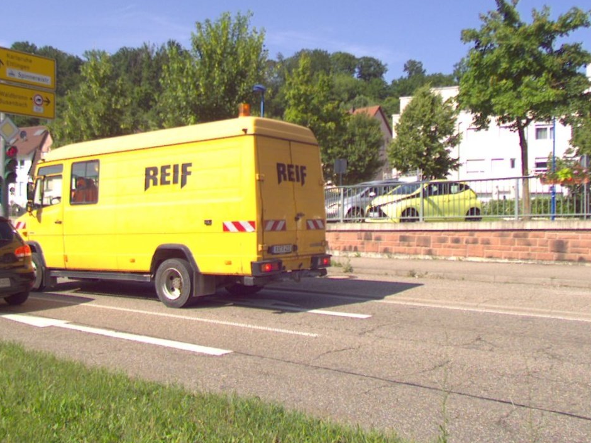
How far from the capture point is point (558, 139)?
2169 inches

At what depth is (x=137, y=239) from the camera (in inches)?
387

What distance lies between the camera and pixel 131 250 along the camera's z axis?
9.94 m

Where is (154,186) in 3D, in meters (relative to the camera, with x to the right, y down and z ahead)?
(-2.21, -0.52, 9.66)

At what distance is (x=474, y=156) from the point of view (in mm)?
57555

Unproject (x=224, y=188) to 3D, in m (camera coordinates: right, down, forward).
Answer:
(-1.03, -0.46, 8.94)

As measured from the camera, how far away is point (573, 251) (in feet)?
47.4

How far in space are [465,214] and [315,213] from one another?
10447mm

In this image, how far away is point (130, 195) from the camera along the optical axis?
9955mm

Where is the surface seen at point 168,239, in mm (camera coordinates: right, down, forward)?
(-1945, 269, 9478)

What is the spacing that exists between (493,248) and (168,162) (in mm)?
8912

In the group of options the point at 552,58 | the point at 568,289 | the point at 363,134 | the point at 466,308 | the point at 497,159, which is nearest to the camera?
the point at 466,308

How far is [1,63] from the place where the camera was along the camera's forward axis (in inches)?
709

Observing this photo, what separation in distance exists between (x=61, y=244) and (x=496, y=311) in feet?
23.6

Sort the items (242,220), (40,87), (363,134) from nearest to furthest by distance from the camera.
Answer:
(242,220) < (40,87) < (363,134)

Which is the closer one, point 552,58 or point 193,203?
point 193,203

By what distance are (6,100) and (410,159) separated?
88.5 feet

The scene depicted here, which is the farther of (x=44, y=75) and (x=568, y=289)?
(x=44, y=75)

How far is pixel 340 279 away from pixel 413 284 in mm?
1597

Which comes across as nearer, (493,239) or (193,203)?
(193,203)

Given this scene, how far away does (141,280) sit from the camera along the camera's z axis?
9.83 m

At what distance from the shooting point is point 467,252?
15.7 m

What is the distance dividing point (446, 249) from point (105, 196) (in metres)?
9.01
